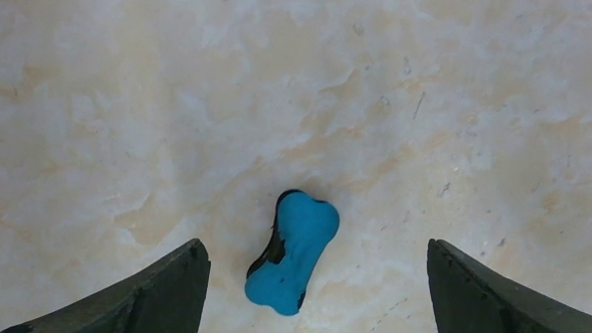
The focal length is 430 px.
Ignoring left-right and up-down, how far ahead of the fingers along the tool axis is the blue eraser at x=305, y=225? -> 6.8 cm more.
